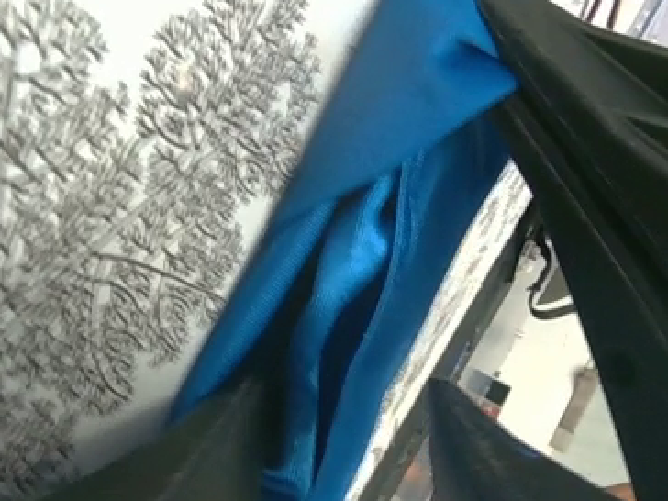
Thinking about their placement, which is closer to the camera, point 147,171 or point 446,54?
point 147,171

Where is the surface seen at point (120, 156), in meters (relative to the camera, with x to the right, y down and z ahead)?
(-0.026, -0.011, 0.089)

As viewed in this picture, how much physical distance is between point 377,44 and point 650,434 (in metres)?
0.090

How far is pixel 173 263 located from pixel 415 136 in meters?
0.050

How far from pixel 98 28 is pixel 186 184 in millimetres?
31

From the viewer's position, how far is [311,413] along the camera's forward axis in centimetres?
15.0

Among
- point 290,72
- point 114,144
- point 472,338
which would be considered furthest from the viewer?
point 472,338

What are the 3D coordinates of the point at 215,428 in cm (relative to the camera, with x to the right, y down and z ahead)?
(-1.8, 2.7, 10.7)

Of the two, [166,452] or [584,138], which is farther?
[584,138]

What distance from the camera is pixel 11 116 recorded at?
2.84 inches

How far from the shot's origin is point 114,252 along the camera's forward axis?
9.6 cm

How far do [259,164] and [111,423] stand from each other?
48 millimetres

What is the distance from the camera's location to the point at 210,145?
0.106 meters

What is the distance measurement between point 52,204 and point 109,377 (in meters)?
0.034

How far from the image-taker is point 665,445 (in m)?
0.133

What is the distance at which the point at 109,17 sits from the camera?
78 mm

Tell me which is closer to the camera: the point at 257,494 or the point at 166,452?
the point at 166,452

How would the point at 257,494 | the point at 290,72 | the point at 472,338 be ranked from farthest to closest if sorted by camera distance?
the point at 472,338 > the point at 257,494 > the point at 290,72

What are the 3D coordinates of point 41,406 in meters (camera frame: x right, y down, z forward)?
(-0.039, 0.021, 0.095)

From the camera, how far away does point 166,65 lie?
9.0cm

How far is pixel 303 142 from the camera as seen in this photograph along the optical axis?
132 mm

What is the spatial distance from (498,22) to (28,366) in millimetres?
101

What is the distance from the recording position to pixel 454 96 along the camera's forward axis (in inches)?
5.26
